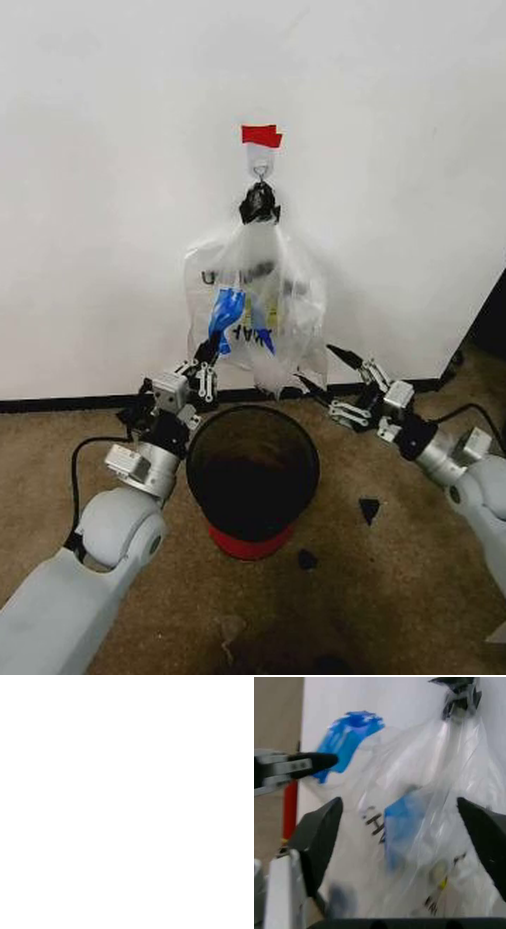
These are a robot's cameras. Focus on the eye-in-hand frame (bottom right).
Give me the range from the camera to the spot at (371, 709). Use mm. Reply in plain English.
The spot at (371, 709) sits about 475 millimetres away.
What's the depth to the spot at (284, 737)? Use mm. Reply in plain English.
Around 1987 millimetres.
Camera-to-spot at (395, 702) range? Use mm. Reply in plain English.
Around 411 millimetres.
